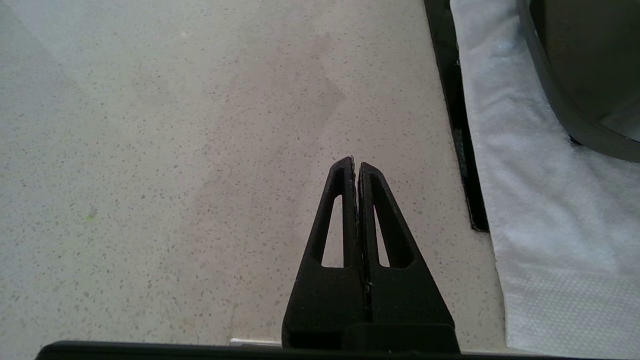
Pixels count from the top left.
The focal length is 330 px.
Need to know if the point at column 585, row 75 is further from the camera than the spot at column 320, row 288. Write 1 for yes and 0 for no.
1

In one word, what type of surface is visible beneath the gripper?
Countertop

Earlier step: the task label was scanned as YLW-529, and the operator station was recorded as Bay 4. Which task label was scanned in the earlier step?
Task label YLW-529

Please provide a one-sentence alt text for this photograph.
A black two-fingered gripper points across a pale speckled surface, with a white paper towel and part of a grey container at the right.

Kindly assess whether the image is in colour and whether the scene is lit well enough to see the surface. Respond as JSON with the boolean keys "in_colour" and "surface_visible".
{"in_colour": true, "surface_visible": true}

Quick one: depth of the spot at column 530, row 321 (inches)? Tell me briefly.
10.1 in or so.

